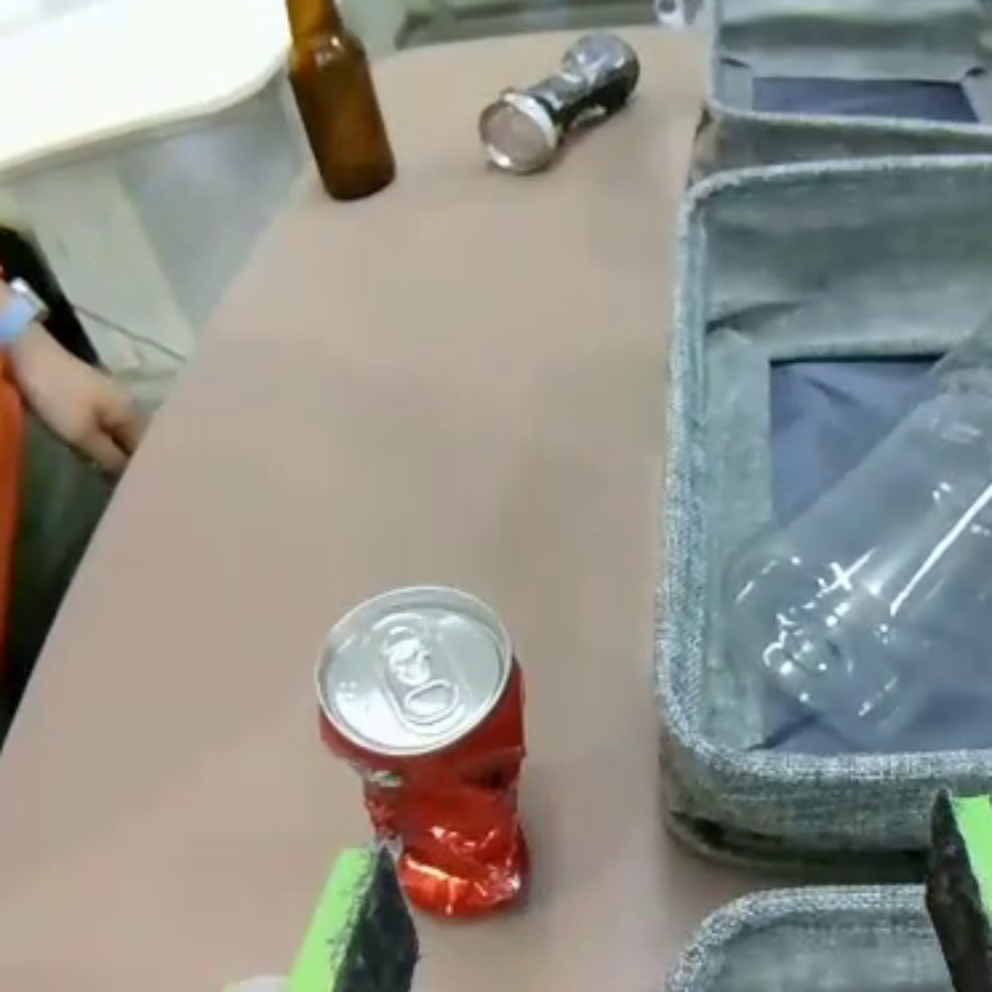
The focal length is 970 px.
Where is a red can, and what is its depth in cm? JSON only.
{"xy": [420, 681], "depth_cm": 24.0}
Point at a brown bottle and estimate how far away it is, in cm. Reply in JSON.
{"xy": [332, 62], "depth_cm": 52.6}
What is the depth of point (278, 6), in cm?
99.3
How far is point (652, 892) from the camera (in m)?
0.320
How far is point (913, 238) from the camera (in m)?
0.419
